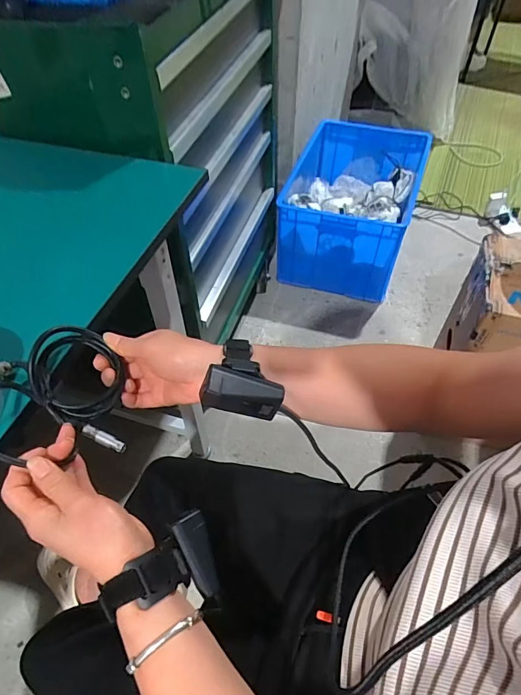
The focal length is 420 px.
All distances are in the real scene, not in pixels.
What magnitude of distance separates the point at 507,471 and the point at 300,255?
1332 mm

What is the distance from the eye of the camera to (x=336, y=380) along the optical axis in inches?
15.45

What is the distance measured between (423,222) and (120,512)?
6.222ft

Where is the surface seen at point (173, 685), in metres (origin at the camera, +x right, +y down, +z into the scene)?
(-0.057, 0.224, 0.245)

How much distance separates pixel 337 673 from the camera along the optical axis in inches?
11.72

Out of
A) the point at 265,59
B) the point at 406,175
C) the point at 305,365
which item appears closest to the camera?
the point at 305,365

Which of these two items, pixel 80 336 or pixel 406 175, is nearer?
pixel 80 336

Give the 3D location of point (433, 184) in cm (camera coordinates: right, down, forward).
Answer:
(74.8, -67.3, 201.2)

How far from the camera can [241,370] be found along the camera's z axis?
37.0cm

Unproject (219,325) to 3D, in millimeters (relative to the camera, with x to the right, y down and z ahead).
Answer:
(-141, -53, 1450)

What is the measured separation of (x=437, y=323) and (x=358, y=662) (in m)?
1.342

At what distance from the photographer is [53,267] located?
2.173ft

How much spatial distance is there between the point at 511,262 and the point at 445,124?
165.8cm

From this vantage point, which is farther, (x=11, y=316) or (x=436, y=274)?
(x=436, y=274)

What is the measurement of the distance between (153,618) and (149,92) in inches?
27.21

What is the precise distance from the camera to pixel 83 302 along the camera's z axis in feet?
2.250

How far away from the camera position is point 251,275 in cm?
149.5

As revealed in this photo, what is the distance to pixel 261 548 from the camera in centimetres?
47.4

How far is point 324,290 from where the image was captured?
63.85 inches

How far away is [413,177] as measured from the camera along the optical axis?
5.706 feet

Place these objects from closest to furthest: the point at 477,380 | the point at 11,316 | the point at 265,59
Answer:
the point at 477,380, the point at 11,316, the point at 265,59

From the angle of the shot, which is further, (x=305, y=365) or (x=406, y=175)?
(x=406, y=175)

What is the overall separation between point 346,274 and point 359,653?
133.2 centimetres
